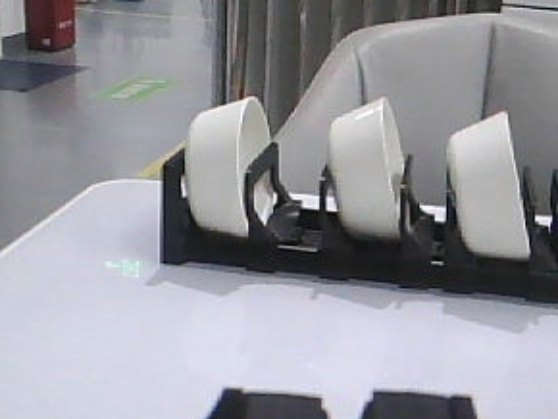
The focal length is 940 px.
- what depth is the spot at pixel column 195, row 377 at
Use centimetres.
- approximately 56.2 cm
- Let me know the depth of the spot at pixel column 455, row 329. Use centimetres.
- approximately 64.0 cm
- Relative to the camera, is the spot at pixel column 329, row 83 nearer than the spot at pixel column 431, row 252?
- nope
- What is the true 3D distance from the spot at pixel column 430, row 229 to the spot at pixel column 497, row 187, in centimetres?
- approximately 10.4 cm
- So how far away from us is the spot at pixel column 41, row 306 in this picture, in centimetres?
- approximately 65.0 cm
